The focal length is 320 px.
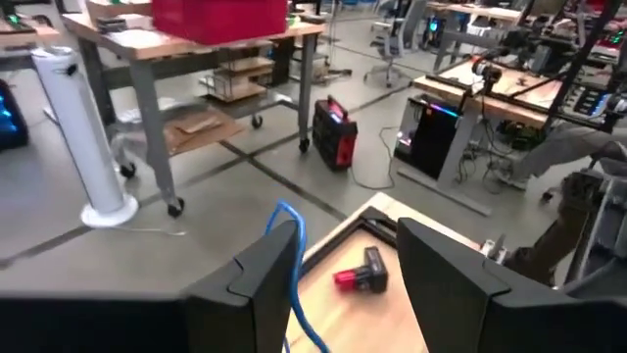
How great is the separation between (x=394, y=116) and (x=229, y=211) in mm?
2209

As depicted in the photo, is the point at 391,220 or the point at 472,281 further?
the point at 391,220

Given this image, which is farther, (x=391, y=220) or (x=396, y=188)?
(x=396, y=188)

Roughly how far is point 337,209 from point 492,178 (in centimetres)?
139.4

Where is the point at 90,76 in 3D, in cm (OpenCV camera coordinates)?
(-119.7, -54.3, 167.1)

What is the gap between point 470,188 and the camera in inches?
95.48

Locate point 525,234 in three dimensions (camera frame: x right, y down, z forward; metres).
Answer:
(1.369, 0.363, 2.050)

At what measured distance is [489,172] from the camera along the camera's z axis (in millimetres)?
2636

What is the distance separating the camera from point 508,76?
218.1 centimetres

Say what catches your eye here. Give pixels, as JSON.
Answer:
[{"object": "blue wire", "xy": [302, 235]}]

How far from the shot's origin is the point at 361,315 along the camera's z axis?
64.9cm

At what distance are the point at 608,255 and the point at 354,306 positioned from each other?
1.492 feet

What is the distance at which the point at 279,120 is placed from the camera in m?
3.11

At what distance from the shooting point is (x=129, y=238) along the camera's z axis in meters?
1.75

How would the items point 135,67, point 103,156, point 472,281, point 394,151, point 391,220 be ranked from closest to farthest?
point 472,281
point 391,220
point 135,67
point 103,156
point 394,151

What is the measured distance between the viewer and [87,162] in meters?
1.63

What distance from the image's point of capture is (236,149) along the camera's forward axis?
2601mm

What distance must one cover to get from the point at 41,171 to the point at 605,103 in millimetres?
3781
